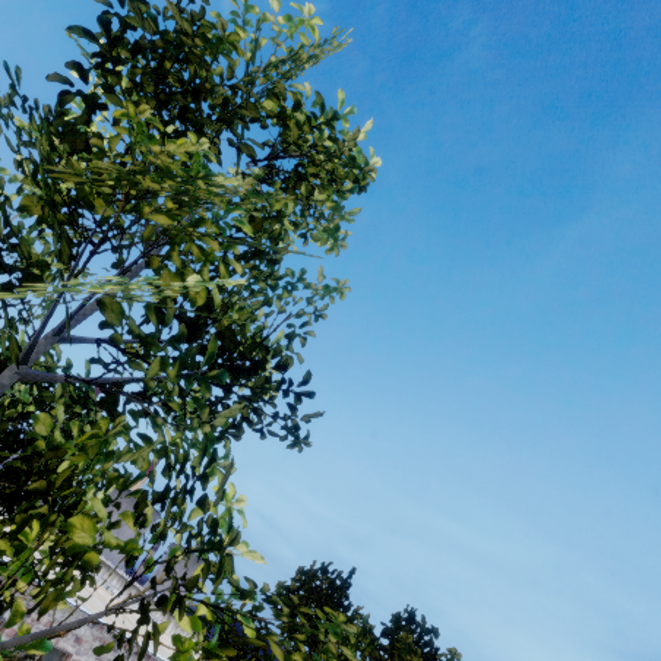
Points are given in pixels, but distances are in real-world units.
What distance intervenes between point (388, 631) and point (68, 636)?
284 inches

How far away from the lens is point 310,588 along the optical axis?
33.7 ft

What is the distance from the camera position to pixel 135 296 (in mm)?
3669

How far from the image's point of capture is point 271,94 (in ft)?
15.7

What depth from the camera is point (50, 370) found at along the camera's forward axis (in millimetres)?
5172

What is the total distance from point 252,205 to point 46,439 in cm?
389

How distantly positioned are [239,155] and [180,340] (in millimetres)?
2340

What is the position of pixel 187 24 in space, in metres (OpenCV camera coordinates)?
(-1.20, -2.53, 3.91)

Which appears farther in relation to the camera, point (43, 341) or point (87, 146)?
point (87, 146)

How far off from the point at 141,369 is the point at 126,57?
3.21m

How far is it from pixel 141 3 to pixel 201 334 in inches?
124

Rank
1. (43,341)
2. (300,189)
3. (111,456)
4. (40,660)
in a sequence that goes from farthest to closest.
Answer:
(40,660) > (300,189) > (43,341) > (111,456)

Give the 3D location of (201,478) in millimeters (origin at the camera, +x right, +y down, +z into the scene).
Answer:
(-664, 754, 2285)

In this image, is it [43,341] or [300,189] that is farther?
[300,189]

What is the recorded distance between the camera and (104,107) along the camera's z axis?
436cm

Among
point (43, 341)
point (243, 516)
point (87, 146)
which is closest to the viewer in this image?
point (243, 516)

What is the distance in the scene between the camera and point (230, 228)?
4.59m

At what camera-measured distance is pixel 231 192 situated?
2.91 m

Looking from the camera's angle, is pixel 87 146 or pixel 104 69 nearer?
pixel 104 69

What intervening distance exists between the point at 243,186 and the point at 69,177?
1.02 metres

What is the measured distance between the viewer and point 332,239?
6.79 m

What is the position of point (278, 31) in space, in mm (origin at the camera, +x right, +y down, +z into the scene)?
(-555, -3019, 4858)

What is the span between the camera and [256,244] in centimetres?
352
